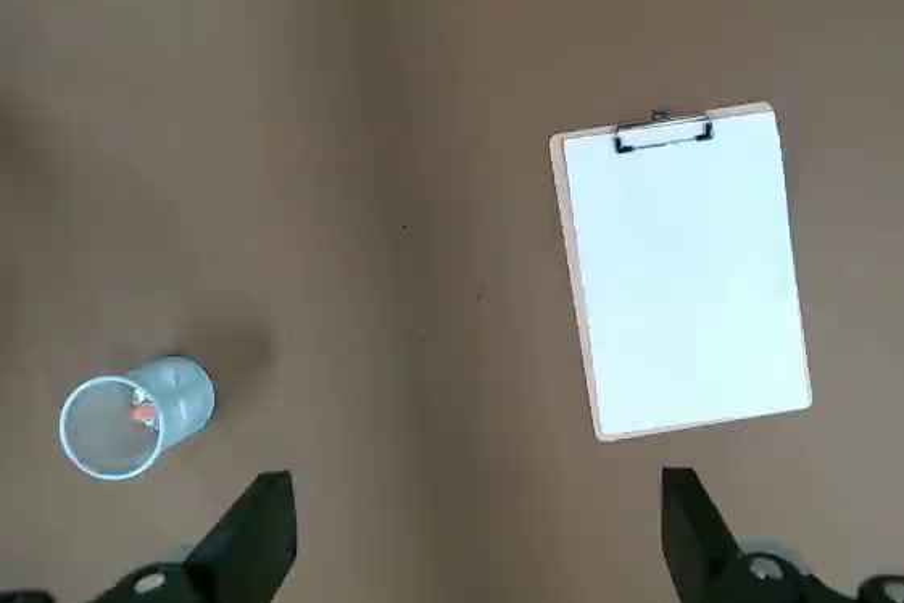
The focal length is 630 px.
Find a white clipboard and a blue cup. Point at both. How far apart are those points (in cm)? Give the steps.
White clipboard: pixel (685, 276), depth ≈ 62.1 cm
Blue cup: pixel (129, 421), depth ≈ 58.0 cm
Gap across the image ≈ 54.7 cm
Depth gap = 62.1 - 58.0 = 4.1 cm
Straight-line distance = √(gap across the image² + depth gap²) = √(54.7² + 4.1²) = 54.9 cm
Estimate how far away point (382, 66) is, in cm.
61.4
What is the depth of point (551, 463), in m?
0.629
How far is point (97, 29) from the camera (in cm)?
61.2
